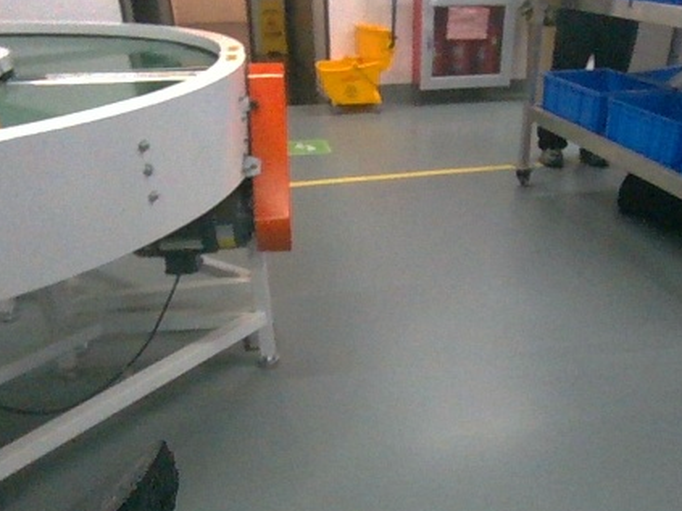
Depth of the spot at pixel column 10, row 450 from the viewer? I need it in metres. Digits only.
1.31
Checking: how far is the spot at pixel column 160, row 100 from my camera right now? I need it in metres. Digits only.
1.17
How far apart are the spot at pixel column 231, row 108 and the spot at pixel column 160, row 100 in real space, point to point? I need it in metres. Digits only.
0.25
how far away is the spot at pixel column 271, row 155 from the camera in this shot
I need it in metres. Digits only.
1.53
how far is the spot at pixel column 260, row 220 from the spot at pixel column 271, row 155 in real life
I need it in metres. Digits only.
0.15
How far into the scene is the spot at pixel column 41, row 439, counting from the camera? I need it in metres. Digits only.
1.34
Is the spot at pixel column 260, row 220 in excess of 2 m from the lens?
no
